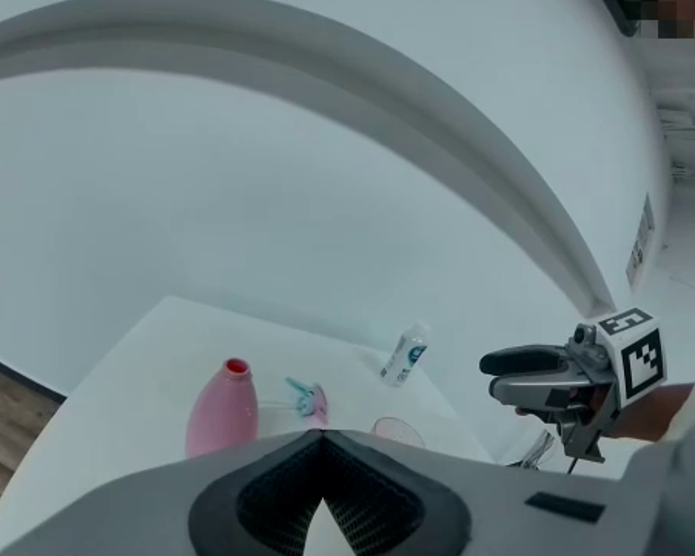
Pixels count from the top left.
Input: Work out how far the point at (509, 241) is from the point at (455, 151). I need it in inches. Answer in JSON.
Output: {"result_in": 15.1}
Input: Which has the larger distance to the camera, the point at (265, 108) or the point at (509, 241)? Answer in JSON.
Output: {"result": "point at (509, 241)"}
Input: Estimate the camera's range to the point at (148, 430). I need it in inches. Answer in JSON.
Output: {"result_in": 7.3}
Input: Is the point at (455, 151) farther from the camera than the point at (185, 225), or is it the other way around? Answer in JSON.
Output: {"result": "point at (455, 151)"}
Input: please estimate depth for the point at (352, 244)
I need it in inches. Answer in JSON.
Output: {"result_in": 25.5}
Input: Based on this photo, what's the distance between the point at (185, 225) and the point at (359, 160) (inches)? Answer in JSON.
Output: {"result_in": 18.8}
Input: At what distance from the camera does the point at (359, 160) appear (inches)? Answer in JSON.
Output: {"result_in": 23.5}
